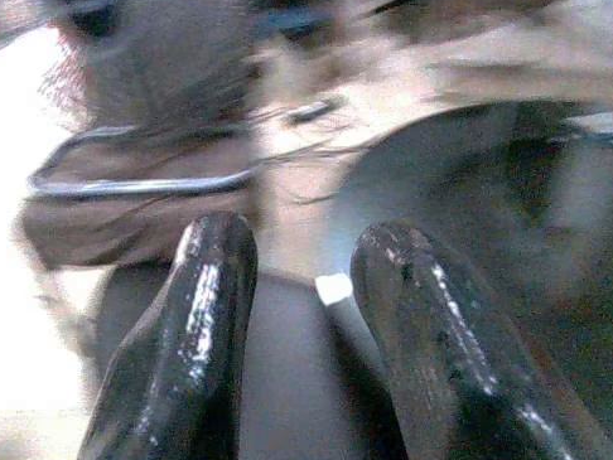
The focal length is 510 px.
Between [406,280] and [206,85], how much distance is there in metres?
0.89

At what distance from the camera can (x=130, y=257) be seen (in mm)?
827

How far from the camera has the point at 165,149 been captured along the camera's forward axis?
3.030 feet

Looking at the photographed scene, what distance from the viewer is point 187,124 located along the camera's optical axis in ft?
3.13

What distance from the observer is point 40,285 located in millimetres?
889

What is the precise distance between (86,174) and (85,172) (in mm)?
12

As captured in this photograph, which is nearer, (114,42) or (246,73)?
(114,42)

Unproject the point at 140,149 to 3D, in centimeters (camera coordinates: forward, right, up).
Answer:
(92.8, -31.0, 15.1)

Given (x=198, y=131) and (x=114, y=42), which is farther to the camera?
(x=198, y=131)

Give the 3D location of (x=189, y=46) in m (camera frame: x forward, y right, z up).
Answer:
(0.828, -0.195, 0.308)

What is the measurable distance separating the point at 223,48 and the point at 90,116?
1.045 ft

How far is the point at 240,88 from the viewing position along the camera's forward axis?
954 mm

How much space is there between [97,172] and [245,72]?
325 millimetres

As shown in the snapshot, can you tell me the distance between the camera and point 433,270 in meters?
0.08

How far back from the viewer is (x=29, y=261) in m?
0.84

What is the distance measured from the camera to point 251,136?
3.126ft

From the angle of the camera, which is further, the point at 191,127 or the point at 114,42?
the point at 191,127

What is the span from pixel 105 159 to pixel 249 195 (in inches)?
11.36

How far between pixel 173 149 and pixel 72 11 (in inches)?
12.00

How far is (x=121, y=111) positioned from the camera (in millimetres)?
945

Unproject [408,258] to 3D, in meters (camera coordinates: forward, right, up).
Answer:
(0.085, 0.016, -0.005)
